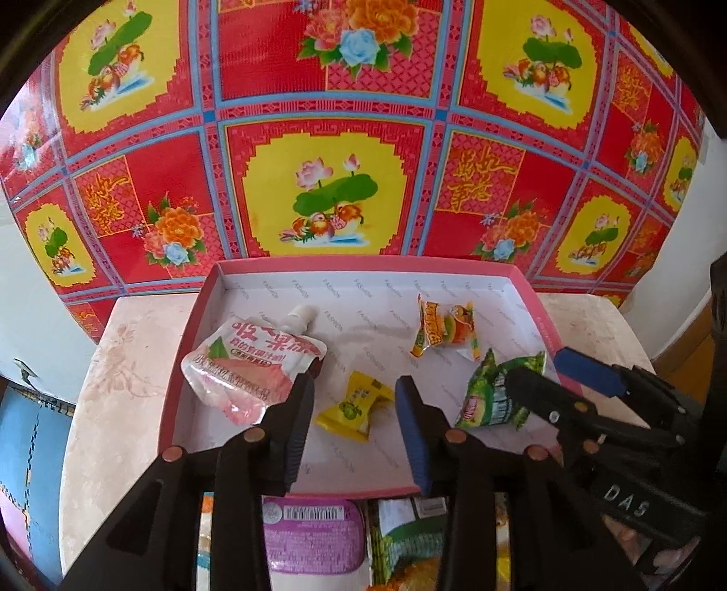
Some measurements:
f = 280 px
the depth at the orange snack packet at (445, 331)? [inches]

~7.6in

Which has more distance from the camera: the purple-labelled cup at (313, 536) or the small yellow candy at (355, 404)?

the small yellow candy

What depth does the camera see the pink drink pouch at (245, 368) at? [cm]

~14.9cm

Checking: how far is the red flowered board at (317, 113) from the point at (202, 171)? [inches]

~3.5in

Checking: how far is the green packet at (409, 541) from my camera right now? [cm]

~9.4cm

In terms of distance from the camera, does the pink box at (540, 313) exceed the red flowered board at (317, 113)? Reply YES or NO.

YES

